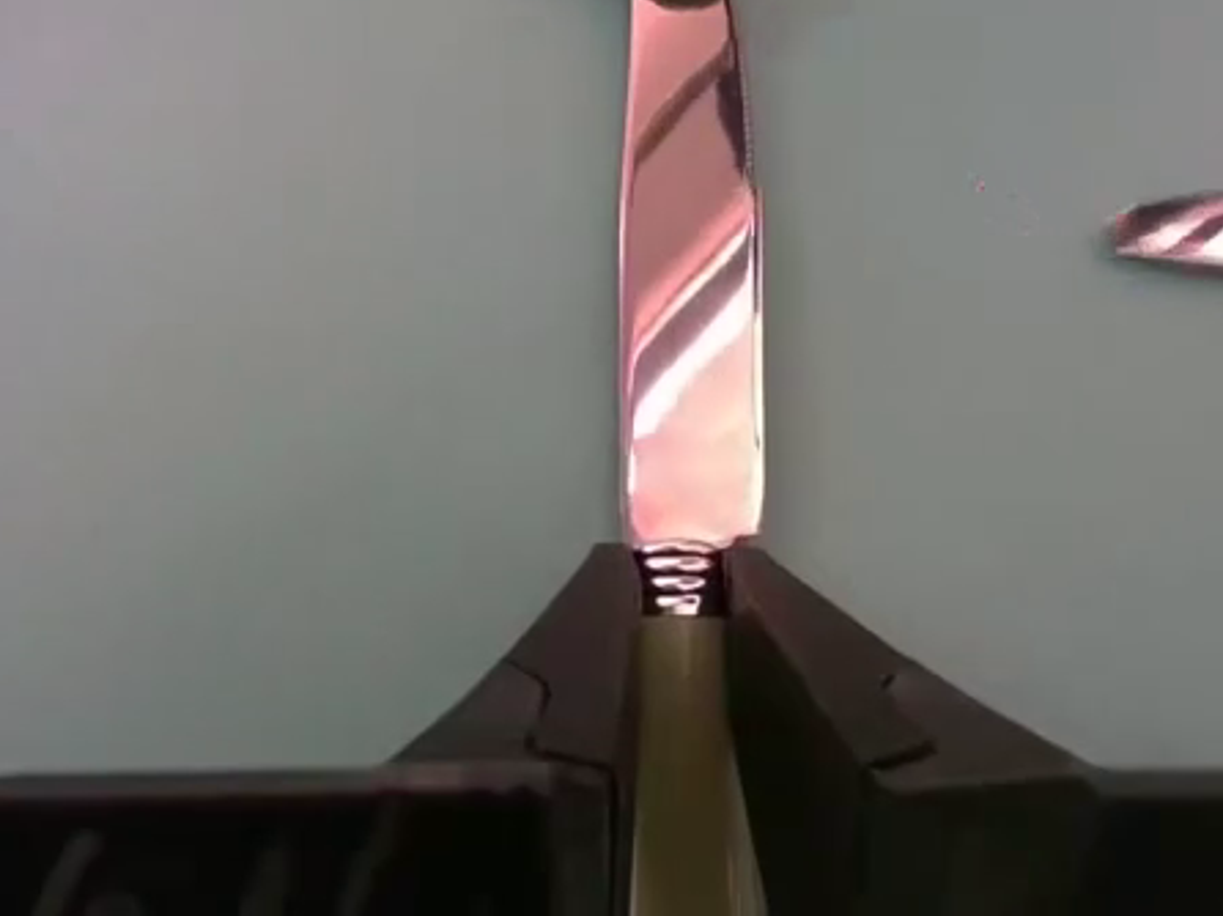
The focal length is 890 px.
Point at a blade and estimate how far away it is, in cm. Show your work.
Location: (689, 201)
Edges: (621, 253), (758, 253)
Size in pixels = 758 − 621 = 137 px
Physical size ≈ 1.7 cm
Depth = focal length × physical size / size in pixels = 890 × 1.7 / 137 = 11.0 cm
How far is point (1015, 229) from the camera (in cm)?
11.9
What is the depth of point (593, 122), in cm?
12.2
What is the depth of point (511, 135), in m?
0.12
